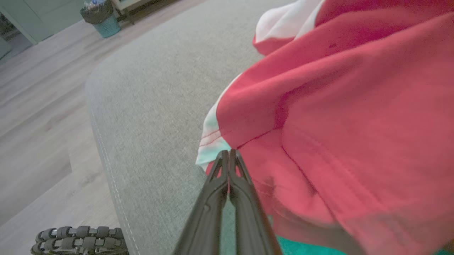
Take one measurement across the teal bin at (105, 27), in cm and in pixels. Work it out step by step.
Real span ≈ 18.9 cm
Opposite edges: (98, 32), (117, 21)
Span in pixels = √((117 - 98)² + (32 - 21)²) = 22 px
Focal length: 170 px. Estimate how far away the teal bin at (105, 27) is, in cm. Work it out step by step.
Depth = focal length · real span / span in pixels = 170 · 18.9 / 22 = 146.0 cm
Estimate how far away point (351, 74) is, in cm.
7.8
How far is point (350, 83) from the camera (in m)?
0.080
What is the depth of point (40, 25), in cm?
172.6
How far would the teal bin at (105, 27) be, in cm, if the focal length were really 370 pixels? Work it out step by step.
Depth = focal length · real span / span in pixels = 370 · 18.9 / 22 = 317.9 cm
